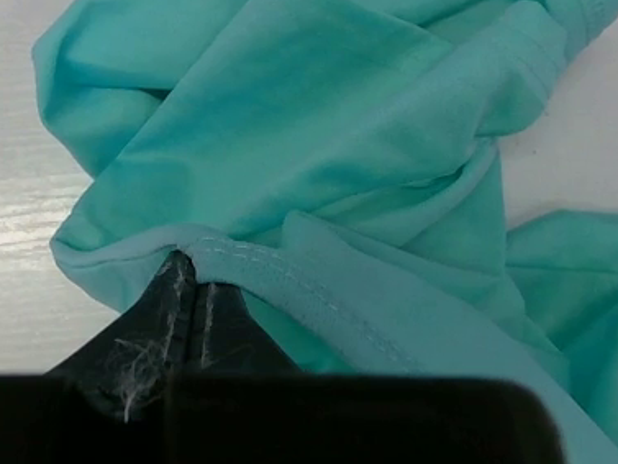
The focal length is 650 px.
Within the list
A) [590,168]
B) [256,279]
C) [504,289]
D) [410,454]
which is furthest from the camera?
[590,168]

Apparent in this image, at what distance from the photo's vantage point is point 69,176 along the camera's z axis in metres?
0.272

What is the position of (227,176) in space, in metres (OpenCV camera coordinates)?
(-0.032, -0.022, 0.246)

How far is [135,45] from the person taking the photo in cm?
22.9

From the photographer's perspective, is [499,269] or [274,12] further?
[499,269]

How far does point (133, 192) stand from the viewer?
24.5cm

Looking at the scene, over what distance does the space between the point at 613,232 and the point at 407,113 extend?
12.7cm

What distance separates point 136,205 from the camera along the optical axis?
244 millimetres

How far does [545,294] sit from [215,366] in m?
0.243

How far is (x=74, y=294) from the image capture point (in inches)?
10.70

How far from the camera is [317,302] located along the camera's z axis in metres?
0.146

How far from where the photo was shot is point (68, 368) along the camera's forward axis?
0.271 feet

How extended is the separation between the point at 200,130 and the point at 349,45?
64 mm

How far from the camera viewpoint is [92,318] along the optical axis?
273 mm

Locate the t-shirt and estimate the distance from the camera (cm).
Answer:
[358, 97], 24.1 cm

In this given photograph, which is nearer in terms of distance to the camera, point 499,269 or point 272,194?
point 272,194

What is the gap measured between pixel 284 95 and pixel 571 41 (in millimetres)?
105

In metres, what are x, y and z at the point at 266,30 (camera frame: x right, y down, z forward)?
(-0.015, -0.070, 0.222)
